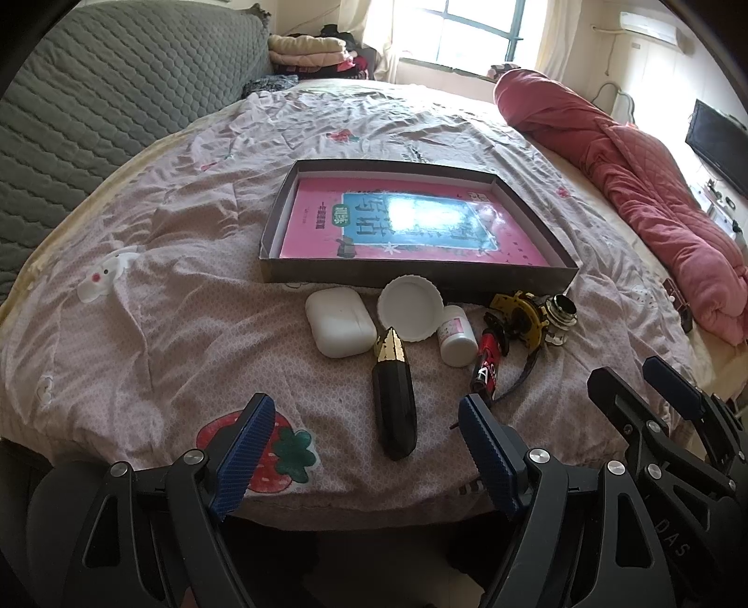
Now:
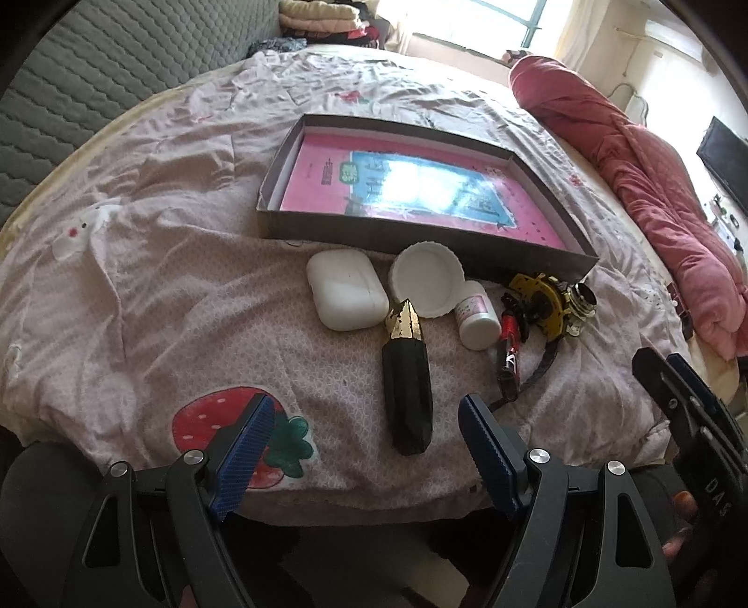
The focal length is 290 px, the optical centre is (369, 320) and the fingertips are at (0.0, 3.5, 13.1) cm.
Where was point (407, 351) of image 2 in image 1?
[392, 372]
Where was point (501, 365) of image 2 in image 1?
[475, 378]
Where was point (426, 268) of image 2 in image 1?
[408, 298]
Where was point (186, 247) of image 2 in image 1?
[201, 293]
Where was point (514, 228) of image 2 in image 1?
[495, 250]
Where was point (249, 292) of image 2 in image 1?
[258, 329]
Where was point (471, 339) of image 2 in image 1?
[451, 357]
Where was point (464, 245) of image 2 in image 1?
[446, 273]
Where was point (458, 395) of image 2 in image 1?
[443, 406]
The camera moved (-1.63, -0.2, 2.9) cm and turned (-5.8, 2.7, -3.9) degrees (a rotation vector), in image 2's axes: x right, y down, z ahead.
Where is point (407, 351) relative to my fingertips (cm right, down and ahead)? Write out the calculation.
In image 1: (392, 372)
Lens distortion: small
Corrected for the turn = (392, 372) rotated by (5.8, -2.7, 3.9) degrees = (376, 343)
Parallax in x = 376 - 407 = -31 px
Pixels from centre = 376 - 369 = 7 px
Depth = (focal length * move right - pixels from centre * move ahead) / parallax = (290 * (-1.63) - 7 * 2.9) / (-31) = (-472.7 - 20.3) / (-31) = -493 / (-31) = 15.9 cm
Right of the camera = (x - centre x) * depth / focal length = (407 - 369) * 15.9 / 290 = 2.1 cm
Down from the camera = (y - centre y) * depth / focal length = (351 - 320) * 15.9 / 290 = 1.7 cm
Offset = (right, down, depth) - fingertips = (2.1, 1.7, 15.9) - (0.0, 3.5, 13.1) = (2.1, -1.8, 2.8) cm
Would closing now pinch that exact spot? no
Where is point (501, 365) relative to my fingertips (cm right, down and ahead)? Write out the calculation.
In image 1: (475, 378)
Lens distortion: too large to triangulate
Depth ~ 14.1 cm
Right of the camera ~ 7.0 cm
Down from the camera ~ 2.4 cm
Offset = (right, down, depth) - fingertips = (7.0, 2.4, 14.1) - (0.0, 3.5, 13.1) = (7.0, -1.1, 1.0) cm
Would closing now pinch that exact spot? no
